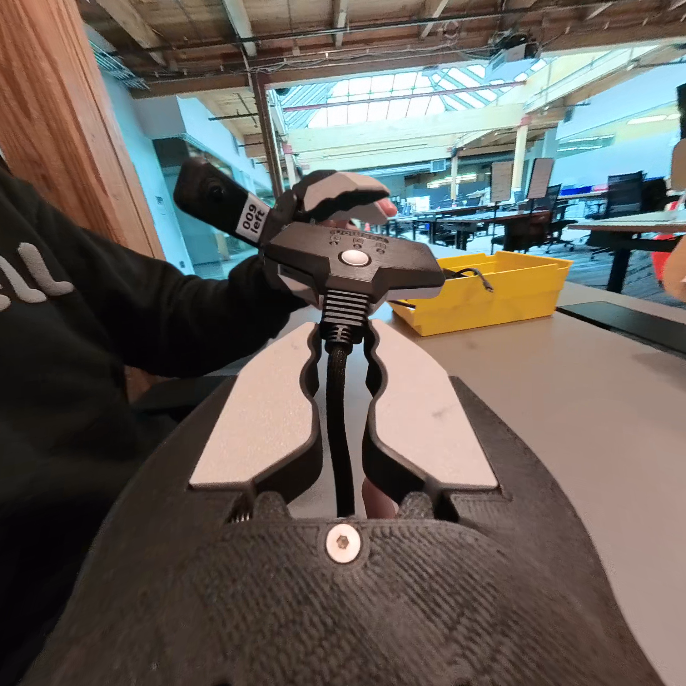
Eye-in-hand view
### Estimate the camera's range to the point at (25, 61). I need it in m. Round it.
Depth: 0.55 m.

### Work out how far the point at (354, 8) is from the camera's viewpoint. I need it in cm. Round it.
Depth: 377 cm.

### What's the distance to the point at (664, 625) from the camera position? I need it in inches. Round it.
Estimated at 6 in.

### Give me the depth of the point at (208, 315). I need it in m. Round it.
Roughly 0.39 m.

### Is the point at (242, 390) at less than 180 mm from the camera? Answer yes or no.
Yes.

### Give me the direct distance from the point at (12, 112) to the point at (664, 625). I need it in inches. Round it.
Just about 44 in.

